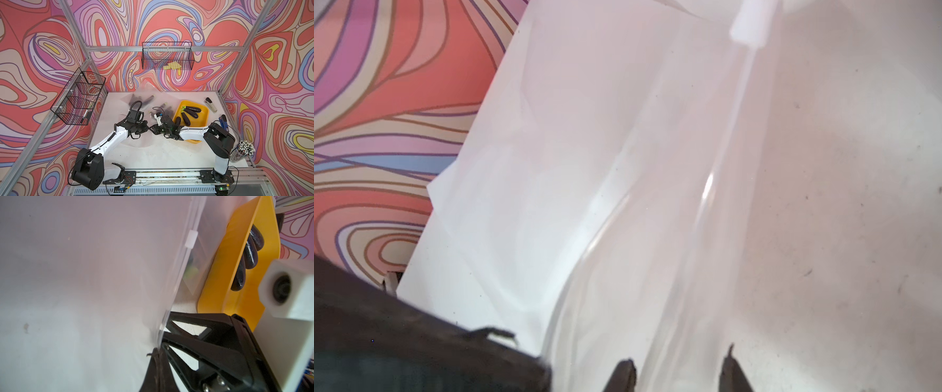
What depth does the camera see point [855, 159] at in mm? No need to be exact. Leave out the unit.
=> 139
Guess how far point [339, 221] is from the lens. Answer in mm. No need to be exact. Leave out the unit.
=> 493
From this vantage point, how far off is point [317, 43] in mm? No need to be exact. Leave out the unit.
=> 426
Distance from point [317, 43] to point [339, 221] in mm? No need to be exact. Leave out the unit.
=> 194
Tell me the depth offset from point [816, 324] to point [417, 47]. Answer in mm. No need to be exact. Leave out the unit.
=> 327
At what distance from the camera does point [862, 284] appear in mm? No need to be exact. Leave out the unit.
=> 130
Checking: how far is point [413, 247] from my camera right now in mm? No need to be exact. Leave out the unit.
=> 545
